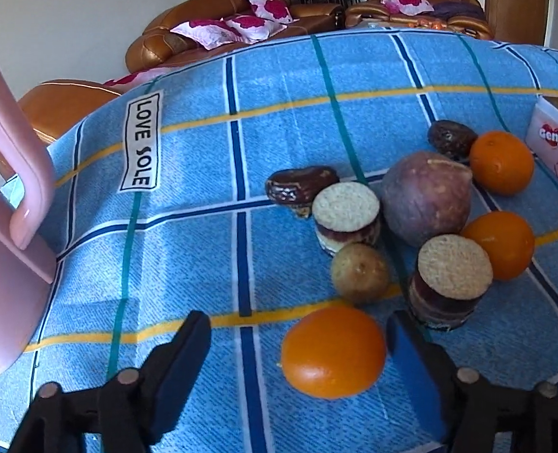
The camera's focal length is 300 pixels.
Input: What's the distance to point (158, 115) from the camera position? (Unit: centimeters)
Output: Roughly 22.5 centimeters from the viewpoint.
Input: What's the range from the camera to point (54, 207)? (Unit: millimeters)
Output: Somewhere near 223 millimeters.
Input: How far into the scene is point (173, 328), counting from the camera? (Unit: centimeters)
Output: It's about 13.4 centimeters away.
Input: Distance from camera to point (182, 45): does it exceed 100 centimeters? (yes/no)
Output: yes
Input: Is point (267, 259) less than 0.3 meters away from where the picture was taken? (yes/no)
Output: yes
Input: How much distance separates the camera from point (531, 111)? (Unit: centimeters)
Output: Depth: 20.3 centimeters.
